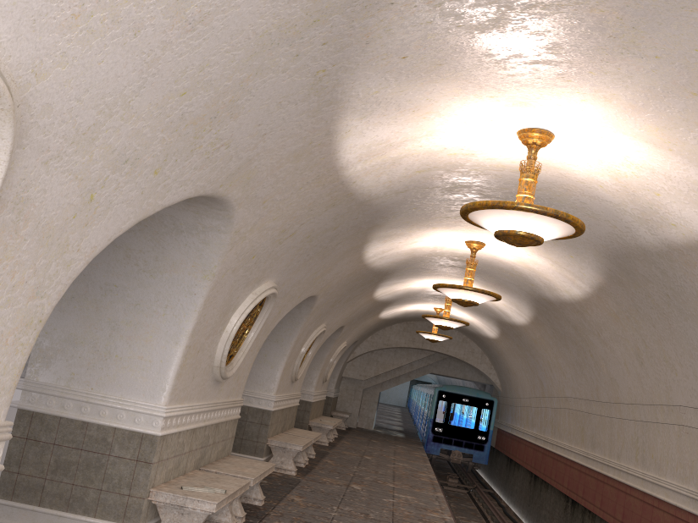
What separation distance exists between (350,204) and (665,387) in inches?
192

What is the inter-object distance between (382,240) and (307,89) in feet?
18.7

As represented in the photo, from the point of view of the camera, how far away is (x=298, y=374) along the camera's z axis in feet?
47.1

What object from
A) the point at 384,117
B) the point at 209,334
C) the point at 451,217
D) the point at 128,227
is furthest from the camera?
the point at 451,217

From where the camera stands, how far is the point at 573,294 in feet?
36.2

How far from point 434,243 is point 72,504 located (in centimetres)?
634

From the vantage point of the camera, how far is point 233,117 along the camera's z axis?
4387mm

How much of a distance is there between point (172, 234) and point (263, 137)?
1.68 m

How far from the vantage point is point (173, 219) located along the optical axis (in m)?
6.06

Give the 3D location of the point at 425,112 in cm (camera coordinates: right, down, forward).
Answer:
(58, -113, 566)

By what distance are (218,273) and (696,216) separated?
161 inches

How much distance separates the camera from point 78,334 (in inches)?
266

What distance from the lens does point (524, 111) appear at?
5.69 m

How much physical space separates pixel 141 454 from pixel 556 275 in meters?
6.57

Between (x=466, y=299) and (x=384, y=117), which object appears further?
(x=466, y=299)

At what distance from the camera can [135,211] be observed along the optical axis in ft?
14.4

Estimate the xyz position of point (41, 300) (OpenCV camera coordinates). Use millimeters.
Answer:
(-1582, 199, 3935)

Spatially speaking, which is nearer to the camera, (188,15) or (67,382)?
(188,15)

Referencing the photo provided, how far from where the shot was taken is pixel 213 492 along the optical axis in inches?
273

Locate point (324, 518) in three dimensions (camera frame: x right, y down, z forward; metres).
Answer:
(-0.30, 3.20, 9.32)

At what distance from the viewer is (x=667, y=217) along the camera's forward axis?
21.8 ft

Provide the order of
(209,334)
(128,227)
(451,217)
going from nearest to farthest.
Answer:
1. (128,227)
2. (209,334)
3. (451,217)

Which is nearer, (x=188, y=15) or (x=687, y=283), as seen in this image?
(x=188, y=15)
